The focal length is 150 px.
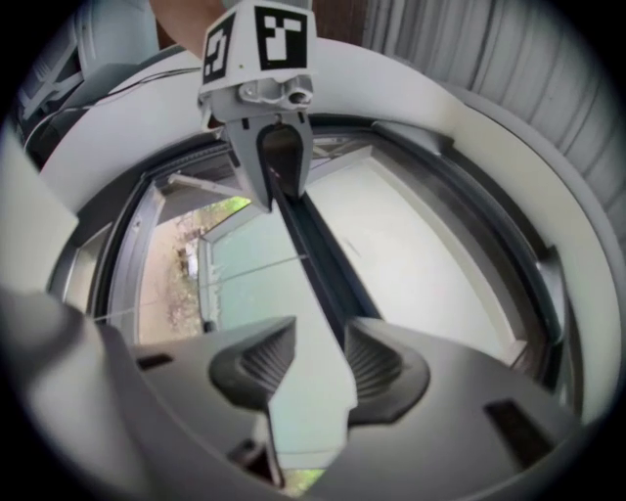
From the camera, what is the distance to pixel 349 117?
407mm

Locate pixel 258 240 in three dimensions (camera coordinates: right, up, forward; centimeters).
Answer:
(-19.7, 2.0, 48.1)

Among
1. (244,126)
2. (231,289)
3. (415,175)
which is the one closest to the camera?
(244,126)

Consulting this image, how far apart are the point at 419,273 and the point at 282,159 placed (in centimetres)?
37.6

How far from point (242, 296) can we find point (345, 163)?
1.907ft

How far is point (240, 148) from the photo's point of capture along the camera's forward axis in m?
0.110

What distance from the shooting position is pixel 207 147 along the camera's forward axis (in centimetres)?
30.3

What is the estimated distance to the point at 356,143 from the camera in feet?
1.497

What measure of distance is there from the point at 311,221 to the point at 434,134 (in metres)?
0.956

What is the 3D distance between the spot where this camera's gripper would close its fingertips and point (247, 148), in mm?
155

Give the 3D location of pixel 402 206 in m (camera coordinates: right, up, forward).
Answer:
(0.258, 0.118, 0.398)

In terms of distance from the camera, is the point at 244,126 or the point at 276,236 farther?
the point at 276,236

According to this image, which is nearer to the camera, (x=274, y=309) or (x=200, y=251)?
(x=274, y=309)

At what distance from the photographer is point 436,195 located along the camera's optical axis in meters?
0.320

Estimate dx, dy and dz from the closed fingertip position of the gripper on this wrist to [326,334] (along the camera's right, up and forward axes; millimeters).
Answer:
(30, -154, 209)

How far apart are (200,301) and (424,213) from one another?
740mm

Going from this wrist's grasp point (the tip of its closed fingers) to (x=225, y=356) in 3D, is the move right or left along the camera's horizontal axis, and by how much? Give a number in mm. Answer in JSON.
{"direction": "left", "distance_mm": 33}

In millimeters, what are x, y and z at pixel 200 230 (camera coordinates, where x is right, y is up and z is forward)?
(-1692, 229, 1806)

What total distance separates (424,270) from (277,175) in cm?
38.1

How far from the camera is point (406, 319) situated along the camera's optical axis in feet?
0.931

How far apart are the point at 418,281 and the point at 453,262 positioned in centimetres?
11.8

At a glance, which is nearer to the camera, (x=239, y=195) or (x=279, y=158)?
(x=279, y=158)

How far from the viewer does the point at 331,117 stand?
1.289 ft

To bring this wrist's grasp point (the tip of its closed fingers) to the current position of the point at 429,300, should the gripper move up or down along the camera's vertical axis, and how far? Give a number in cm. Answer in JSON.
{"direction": "down", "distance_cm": 7.5}

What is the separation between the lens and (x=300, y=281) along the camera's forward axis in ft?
1.265

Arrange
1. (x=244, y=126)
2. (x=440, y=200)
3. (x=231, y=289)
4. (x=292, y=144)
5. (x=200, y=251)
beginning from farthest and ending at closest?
(x=200, y=251) > (x=231, y=289) > (x=440, y=200) > (x=292, y=144) > (x=244, y=126)

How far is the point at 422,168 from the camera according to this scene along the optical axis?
0.327 metres
